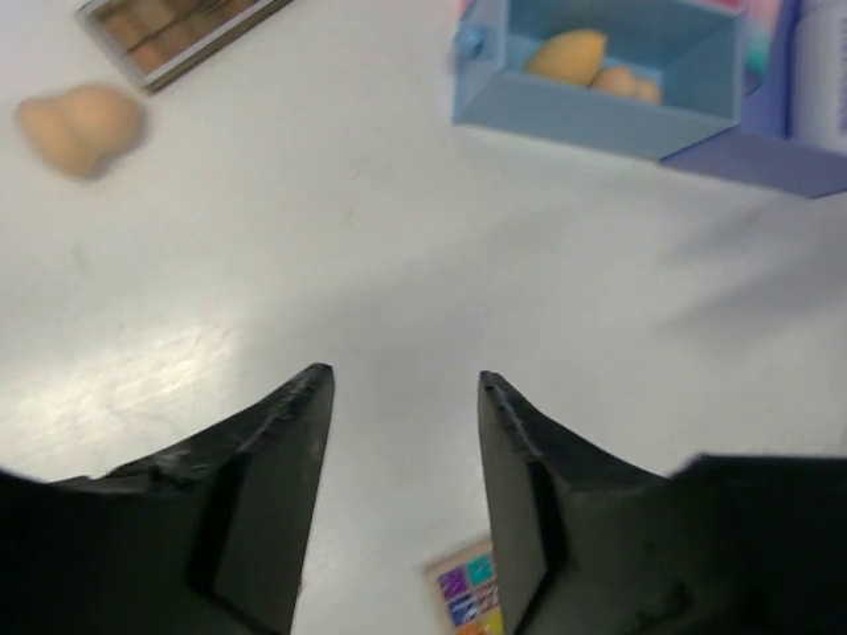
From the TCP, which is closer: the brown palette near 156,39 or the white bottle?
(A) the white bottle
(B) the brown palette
(B) the brown palette
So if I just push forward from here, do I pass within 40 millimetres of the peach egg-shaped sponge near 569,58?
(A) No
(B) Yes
(A) No
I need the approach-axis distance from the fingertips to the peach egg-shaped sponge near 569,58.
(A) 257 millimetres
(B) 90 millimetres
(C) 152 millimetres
(A) 257 millimetres
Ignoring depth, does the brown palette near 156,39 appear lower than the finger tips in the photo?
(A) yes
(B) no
(B) no
